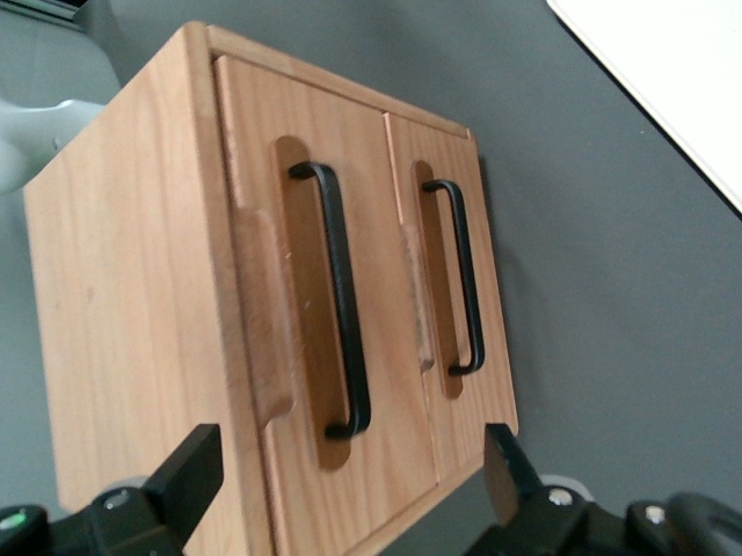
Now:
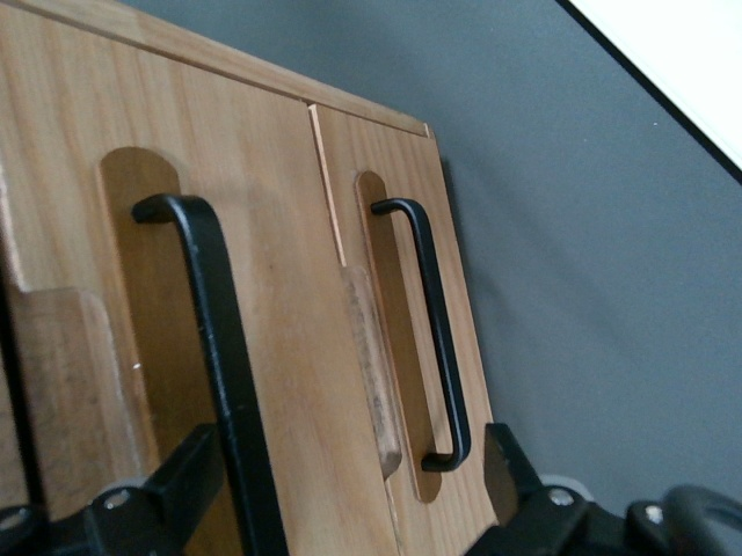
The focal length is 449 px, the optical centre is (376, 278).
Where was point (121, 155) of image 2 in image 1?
[284, 140]
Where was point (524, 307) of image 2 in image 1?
[538, 274]
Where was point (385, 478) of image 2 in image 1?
[422, 372]
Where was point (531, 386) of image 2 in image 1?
[541, 337]
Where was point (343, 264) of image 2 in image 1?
[401, 223]
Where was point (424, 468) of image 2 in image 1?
[450, 374]
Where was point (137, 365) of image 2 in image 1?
[288, 255]
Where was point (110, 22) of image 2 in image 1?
[278, 64]
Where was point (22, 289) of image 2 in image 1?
[239, 207]
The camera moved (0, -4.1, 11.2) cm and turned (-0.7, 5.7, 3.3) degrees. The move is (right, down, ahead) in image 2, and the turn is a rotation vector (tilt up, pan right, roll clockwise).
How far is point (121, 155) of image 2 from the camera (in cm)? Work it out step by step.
Match in image 1: (284, 140)
Lens distortion: small
Corrected for the turn = (284, 140) rotated by (0.7, -5.7, -3.3) degrees = (228, 137)
Shift in x = 228 - 121 = 107 px
Pixels from centre = 228 - 376 = -148 px
Depth = (focal length * move right - pixels from centre * move ahead) / shift = (449 * 0 - (-148) * 11.2) / 107 = (0 - (-1657.6)) / 107 = 1657.6 / 107 = 15.5 cm
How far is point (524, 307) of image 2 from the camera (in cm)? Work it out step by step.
Match in image 1: (538, 274)
Lens distortion: small
Corrected for the turn = (538, 274) rotated by (0.7, -5.7, -3.3) degrees = (489, 261)
Shift in y = 261 - 307 = -46 px
Pixels from centre = 261 - 278 = -17 px
Depth = (focal length * move down - pixels from centre * move ahead) / shift = (449 * (-4.1) - (-17) * 11.2) / (-46) = (-1840.9 - (-190.4)) / (-46) = -1650.5 / (-46) = 35.9 cm
